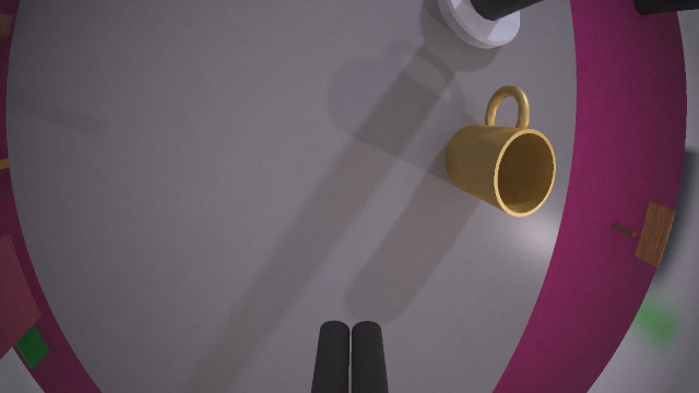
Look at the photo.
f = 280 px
Q: Q: distance between the mug near (518, 163) and the point at (603, 149)?
A: Around 201.6 cm.
Q: Q: distance between the point at (449, 377) and the point at (311, 221)?
A: Around 33.6 cm.
Q: Q: distance between the point at (243, 295) and the point at (167, 93)?
A: Around 21.4 cm.
